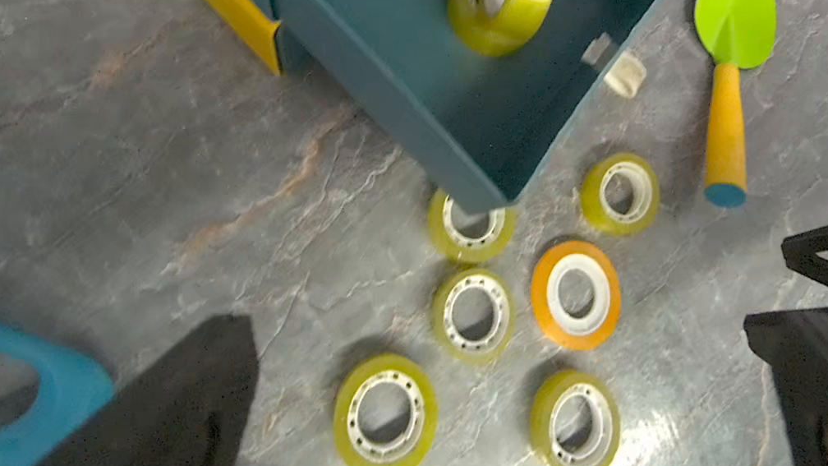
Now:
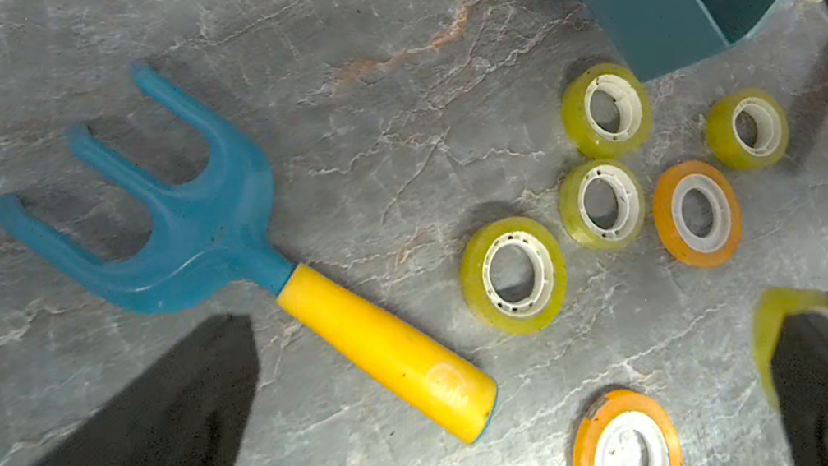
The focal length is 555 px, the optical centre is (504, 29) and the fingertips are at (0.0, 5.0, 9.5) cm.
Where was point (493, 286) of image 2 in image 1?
[364, 432]
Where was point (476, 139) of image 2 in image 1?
[339, 277]
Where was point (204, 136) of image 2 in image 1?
[31, 364]
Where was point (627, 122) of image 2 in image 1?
[493, 222]
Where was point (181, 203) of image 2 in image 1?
[11, 442]
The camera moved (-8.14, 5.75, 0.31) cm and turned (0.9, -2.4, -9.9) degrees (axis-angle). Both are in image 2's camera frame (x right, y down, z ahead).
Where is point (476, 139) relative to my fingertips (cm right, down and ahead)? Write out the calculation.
In image 1: (339, 277)
Lens distortion: small
Without the rotation = (339, 277) rotated by (-0.9, 2.4, 9.9) degrees = (322, 254)
Shift in x = 322 - 476 = -154 px
Pixels from centre = 322 - 504 = -182 px
Depth = (focal length · move right - pixels from centre · move ahead) / shift = (555 · (-8.14) - (-182) · 0.31) / (-154) = (-4517.7 - (-56.42)) / (-154) = -4461.28 / (-154) = 29.0 cm
Right of the camera ≈ -1.4 cm
Down from the camera ≈ 5.4 cm
From the fingertips = (right, down, depth) - fingertips = (-1.4, 5.4, 29.0) - (0.0, 5.0, 9.5) = (-1.4, 0.4, 19.5) cm
Between the fingers? no
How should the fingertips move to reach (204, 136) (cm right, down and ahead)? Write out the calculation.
In image 1: (31, 364)
Lens distortion: small
Without the rotation = (31, 364) rotated by (-0.9, 2.4, 9.9) degrees = (17, 281)
Shift in x = 17 - 204 = -187 px
Pixels from centre = 17 - 504 = -487 px
Depth = (focal length · move right - pixels from centre · move ahead) / shift = (555 · (-8.14) - (-487) · 0.31) / (-187) = (-4517.7 - (-150.97)) / (-187) = -4366.73 / (-187) = 23.4 cm
Right of the camera ≈ -12.7 cm
Down from the camera ≈ 4.2 cm
From the fingertips = (right, down, depth) - fingertips = (-12.7, 4.2, 23.4) - (0.0, 5.0, 9.5) = (-12.7, -0.8, 13.9) cm
Between the fingers? no
